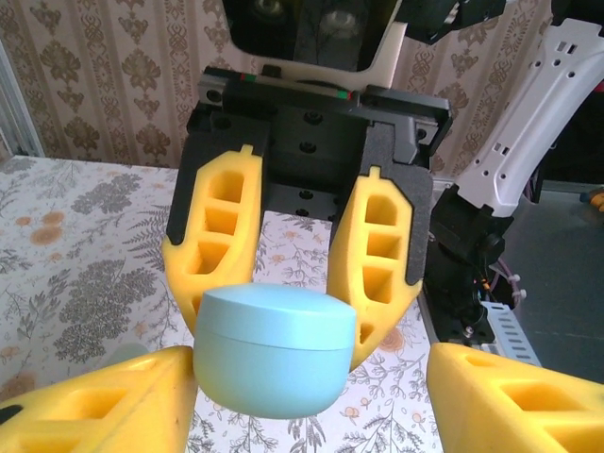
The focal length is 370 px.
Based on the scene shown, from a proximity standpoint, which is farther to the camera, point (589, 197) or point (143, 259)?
point (589, 197)

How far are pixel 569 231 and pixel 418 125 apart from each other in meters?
0.687

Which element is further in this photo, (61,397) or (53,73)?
(53,73)

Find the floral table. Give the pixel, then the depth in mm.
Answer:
(86,245), 518 mm

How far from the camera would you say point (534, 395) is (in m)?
0.068

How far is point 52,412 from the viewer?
0.064 meters

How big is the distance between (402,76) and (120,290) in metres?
0.566

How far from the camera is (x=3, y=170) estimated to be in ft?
2.106

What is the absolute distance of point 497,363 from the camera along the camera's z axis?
0.075 metres

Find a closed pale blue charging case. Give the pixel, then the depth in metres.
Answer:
(272,354), 0.074 metres

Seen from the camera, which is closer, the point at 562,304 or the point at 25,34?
the point at 562,304

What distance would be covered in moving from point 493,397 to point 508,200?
1.270 feet

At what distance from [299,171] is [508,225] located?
35.9 centimetres

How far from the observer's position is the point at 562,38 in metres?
0.339

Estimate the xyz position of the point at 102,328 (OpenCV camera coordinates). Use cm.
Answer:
(-23.3, 11.7, 41.8)

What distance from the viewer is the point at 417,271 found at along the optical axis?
116 millimetres

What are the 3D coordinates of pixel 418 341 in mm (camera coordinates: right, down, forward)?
(139, 140, 448)

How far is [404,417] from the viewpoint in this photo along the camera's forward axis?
37.3 centimetres

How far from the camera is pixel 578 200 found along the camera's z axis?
756 millimetres
